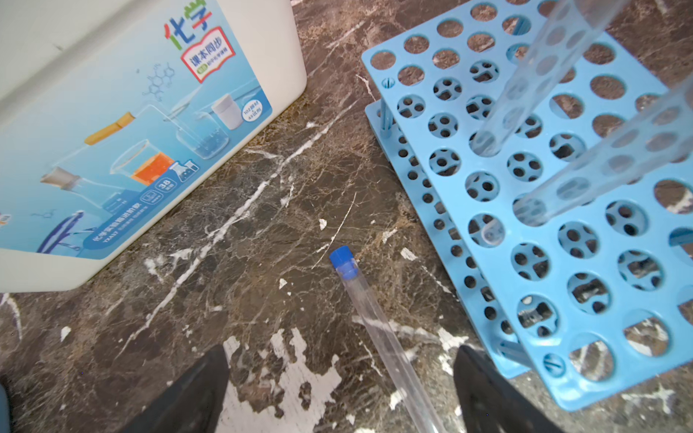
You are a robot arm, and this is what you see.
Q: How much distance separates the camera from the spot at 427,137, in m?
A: 0.142 m
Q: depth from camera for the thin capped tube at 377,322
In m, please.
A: 0.163 m
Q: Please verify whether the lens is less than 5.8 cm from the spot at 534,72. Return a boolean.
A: false
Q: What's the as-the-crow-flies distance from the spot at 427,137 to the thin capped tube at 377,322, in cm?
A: 11.1 cm
